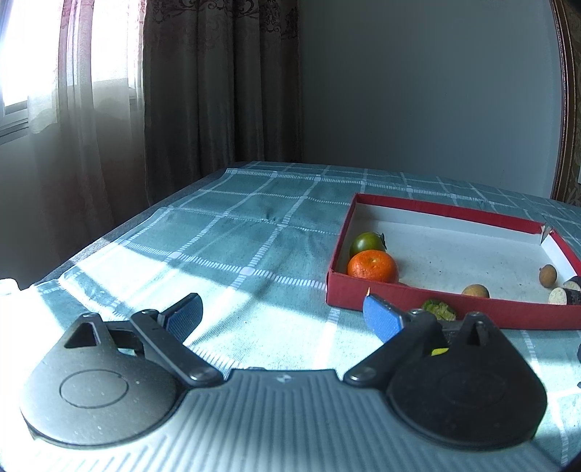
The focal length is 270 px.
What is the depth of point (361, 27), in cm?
94.2
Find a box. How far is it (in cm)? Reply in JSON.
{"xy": [445, 248], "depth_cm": 28.1}
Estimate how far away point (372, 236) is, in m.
0.247
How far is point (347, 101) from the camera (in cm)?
113.4
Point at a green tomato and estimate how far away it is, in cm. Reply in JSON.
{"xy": [366, 241], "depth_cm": 24.4}
